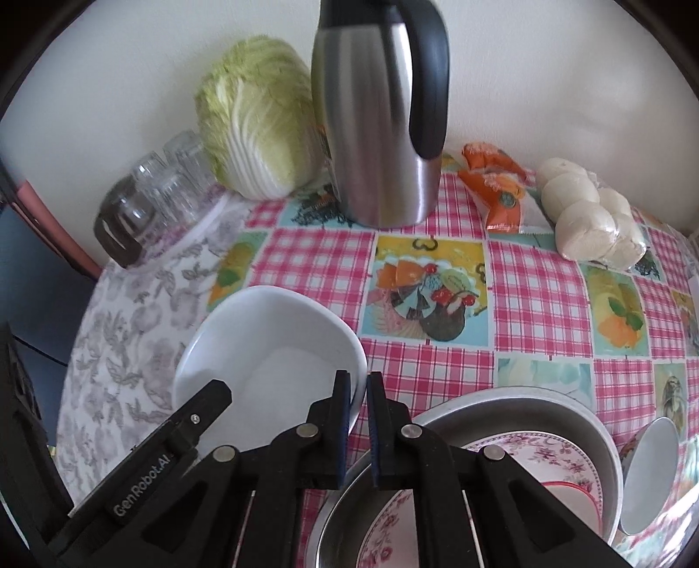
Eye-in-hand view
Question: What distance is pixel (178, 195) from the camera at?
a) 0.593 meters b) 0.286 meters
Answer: b

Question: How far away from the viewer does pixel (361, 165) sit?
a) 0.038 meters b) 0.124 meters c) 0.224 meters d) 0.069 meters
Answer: c

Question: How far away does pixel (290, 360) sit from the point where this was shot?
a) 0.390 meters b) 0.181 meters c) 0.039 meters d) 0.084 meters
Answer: b

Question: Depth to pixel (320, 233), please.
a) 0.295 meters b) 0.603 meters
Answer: a

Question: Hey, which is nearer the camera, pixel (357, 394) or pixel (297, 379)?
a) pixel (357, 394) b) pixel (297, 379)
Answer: a

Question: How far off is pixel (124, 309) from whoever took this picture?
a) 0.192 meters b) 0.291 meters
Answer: b

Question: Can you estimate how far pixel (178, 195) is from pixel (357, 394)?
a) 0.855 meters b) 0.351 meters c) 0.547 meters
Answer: b

